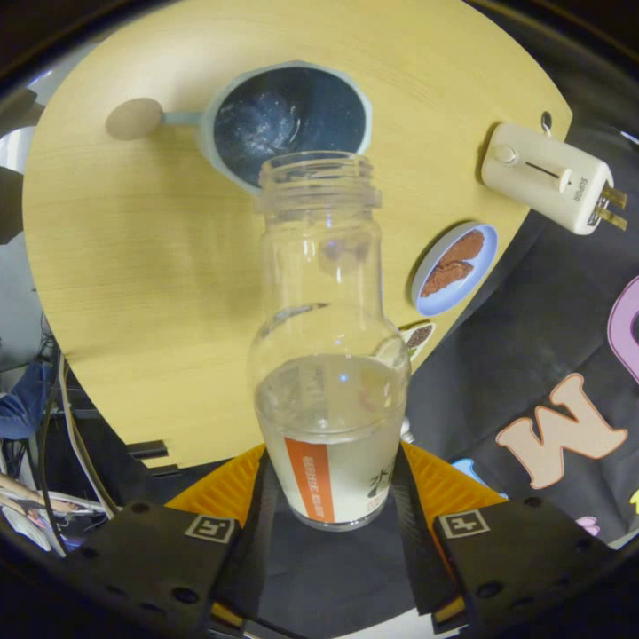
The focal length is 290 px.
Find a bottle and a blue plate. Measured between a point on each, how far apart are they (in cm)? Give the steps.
Bottle: pixel (328, 360), depth ≈ 8.7 cm
Blue plate: pixel (431, 304), depth ≈ 49.3 cm
Offset across the image ≈ 18.1 cm
Depth offset = 49.3 − 8.7 = 40.6 cm
Straight-line distance = √(offset across the image² + depth offset²) = √(18.1² + 40.6²) = 44.5 cm
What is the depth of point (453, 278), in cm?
47.4
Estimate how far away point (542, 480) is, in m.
0.576
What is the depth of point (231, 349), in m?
0.347
